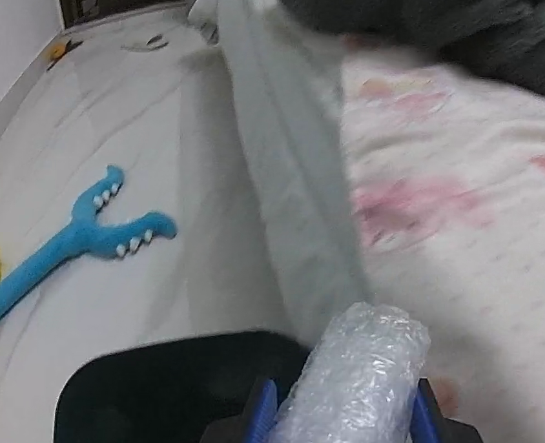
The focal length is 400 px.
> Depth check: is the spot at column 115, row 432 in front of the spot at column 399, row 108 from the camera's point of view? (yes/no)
No
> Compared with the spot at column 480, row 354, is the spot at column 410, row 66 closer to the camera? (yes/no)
No
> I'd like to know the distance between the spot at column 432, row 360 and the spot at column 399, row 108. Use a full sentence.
The segment joining the spot at column 432, row 360 and the spot at column 399, row 108 has a length of 14.1 cm.
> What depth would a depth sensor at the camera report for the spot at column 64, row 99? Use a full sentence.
The z-distance from the camera to the spot at column 64, row 99 is 127.0 cm.
